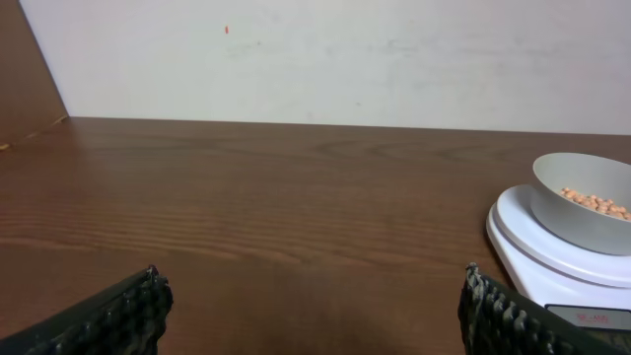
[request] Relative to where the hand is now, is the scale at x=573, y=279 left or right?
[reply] right
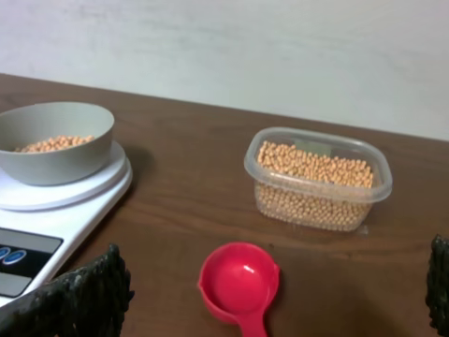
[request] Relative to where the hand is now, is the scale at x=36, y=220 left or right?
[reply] left
